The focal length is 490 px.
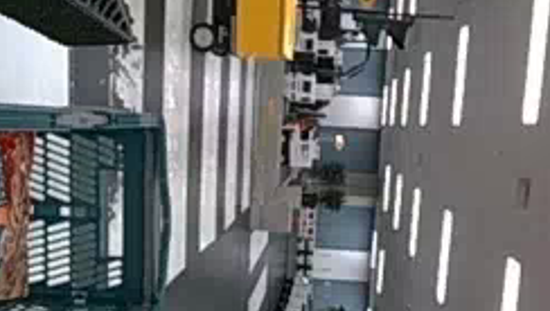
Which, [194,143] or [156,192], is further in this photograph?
[194,143]

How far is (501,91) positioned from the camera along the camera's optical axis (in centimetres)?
467.3

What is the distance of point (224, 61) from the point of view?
4623 millimetres

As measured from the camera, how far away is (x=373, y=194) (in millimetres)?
13357

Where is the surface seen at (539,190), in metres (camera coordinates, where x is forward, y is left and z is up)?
(3.607, -2.047, -0.268)

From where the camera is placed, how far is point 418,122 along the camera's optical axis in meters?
8.856

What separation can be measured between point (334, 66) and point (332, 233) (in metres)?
5.589

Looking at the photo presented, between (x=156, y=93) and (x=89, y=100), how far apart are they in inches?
32.01

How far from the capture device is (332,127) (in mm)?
13743

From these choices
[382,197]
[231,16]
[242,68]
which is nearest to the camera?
[231,16]

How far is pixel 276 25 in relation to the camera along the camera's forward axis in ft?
11.896

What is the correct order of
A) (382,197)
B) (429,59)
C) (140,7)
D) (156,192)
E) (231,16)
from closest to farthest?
(156,192) < (140,7) < (231,16) < (429,59) < (382,197)

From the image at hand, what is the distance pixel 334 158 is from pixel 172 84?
1070.6 centimetres

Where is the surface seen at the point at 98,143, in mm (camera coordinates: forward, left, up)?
(508, 176, 12)

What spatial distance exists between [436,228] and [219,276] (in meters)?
3.453

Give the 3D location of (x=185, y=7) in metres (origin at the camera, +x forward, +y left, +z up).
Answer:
(3.472, 0.600, 1.009)

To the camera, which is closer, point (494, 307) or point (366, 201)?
point (494, 307)

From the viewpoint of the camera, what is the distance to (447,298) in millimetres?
5940

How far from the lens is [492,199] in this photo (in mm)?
4651

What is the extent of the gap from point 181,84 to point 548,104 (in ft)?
8.968

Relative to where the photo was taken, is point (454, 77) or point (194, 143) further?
point (454, 77)

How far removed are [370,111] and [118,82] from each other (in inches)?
452.94

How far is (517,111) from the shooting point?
4230mm
